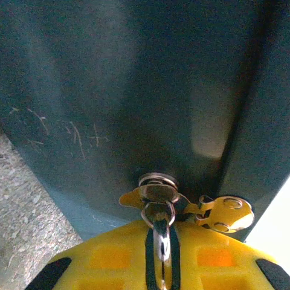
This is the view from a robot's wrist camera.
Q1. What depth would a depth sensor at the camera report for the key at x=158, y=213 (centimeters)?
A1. ~7.2 centimetres.

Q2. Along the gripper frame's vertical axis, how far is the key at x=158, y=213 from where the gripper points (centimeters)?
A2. Up: 2.2 centimetres.

